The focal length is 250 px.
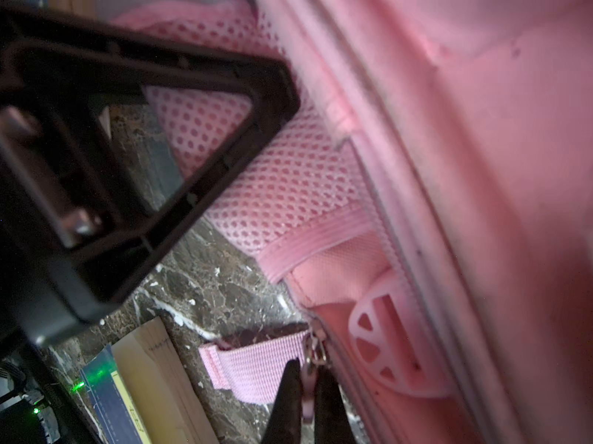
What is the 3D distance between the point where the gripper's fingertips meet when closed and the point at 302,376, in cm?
1.8

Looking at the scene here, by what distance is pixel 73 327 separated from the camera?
2.15 inches

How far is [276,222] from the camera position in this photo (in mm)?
74

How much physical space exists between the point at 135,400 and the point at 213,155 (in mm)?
164

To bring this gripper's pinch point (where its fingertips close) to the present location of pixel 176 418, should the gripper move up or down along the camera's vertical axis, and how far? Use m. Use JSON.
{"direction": "down", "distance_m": 0.061}

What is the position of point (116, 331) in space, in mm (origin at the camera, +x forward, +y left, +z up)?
(203, 144, -83)

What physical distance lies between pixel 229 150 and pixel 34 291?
0.166 feet

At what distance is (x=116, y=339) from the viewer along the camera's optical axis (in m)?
0.205

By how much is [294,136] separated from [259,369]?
10.8 centimetres

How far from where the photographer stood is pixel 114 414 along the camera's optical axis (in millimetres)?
199

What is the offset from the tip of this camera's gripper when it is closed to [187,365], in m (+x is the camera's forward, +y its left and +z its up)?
(0.073, 0.074, -0.036)

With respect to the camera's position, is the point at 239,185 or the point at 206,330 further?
the point at 206,330

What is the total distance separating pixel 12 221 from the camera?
0.049m

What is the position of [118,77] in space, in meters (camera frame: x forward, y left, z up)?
(0.064, 0.043, 0.033)

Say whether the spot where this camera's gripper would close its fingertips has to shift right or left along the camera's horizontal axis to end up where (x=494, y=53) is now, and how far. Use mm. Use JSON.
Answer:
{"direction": "right", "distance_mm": 38}

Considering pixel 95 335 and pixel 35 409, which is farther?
pixel 35 409

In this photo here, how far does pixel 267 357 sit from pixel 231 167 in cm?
9.2

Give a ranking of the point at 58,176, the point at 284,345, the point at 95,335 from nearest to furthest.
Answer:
1. the point at 58,176
2. the point at 284,345
3. the point at 95,335

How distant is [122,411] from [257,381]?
0.430 feet

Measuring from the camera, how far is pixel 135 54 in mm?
63

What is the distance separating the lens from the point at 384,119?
5.0 cm

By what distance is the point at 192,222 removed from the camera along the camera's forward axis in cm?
6.7

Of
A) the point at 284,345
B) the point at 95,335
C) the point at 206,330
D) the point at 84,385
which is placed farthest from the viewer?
the point at 84,385

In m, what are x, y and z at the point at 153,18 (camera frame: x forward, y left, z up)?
(0.067, 0.036, 0.049)

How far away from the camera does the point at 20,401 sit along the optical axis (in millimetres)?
266

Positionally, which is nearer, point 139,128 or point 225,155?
point 225,155

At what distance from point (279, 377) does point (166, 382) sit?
0.086 metres
